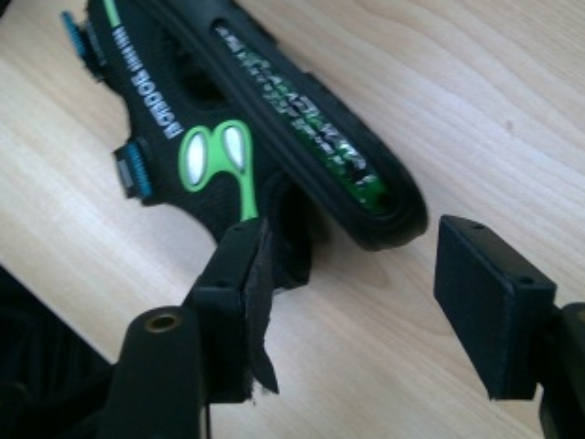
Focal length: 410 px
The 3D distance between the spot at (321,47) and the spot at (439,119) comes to 7.3 cm.
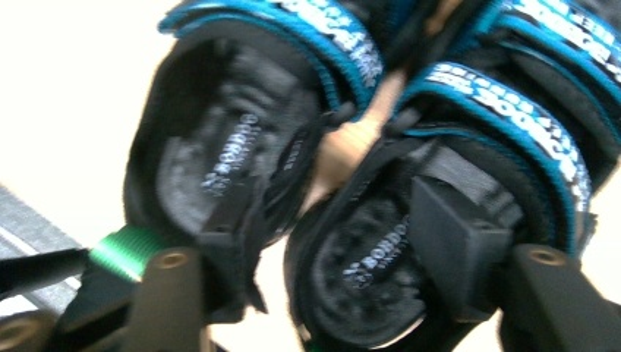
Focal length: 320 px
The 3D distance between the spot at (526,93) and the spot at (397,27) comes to 5.4 cm.
